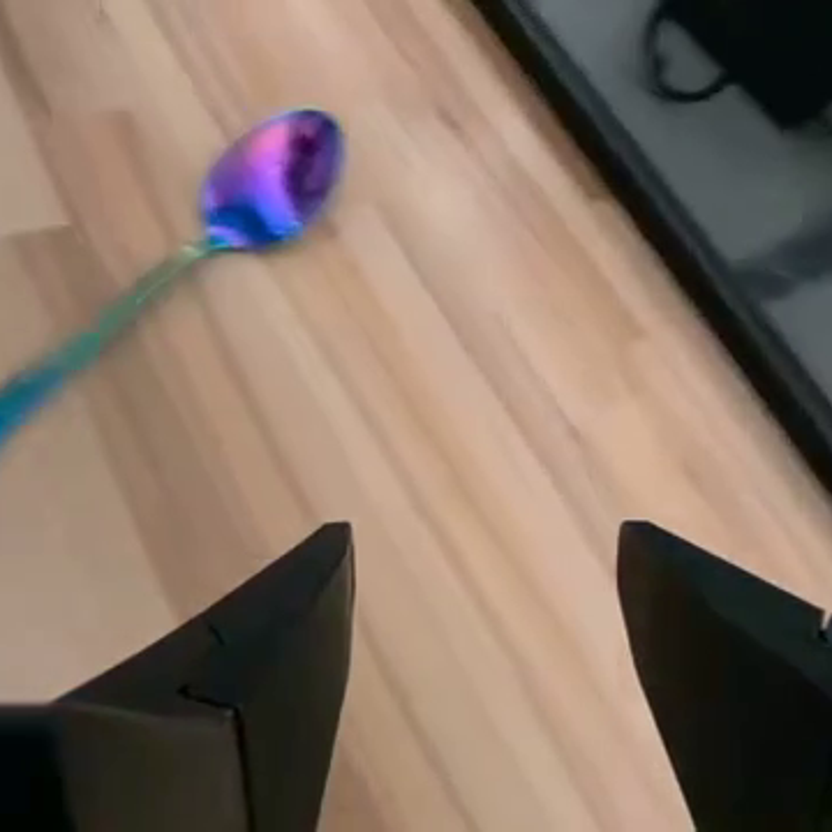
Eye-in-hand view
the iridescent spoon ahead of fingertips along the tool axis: 15.4 cm.
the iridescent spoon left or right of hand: Left.
